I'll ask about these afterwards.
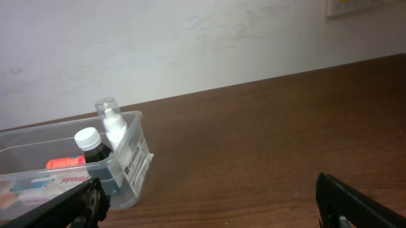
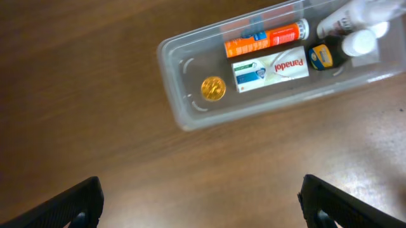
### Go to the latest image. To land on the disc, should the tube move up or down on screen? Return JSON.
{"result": "down"}

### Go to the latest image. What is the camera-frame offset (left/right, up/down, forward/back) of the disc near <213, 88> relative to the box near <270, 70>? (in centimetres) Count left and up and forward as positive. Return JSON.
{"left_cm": 9.6, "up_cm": -3.4, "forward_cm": -1.1}

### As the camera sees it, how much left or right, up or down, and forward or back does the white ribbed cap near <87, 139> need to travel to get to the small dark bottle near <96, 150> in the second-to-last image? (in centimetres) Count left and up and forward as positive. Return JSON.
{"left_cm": -0.8, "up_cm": -1.8, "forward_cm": 0.8}

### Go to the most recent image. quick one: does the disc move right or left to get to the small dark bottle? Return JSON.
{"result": "right"}

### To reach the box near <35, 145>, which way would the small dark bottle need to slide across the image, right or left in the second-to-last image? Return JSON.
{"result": "left"}

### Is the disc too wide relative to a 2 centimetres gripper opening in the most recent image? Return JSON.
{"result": true}

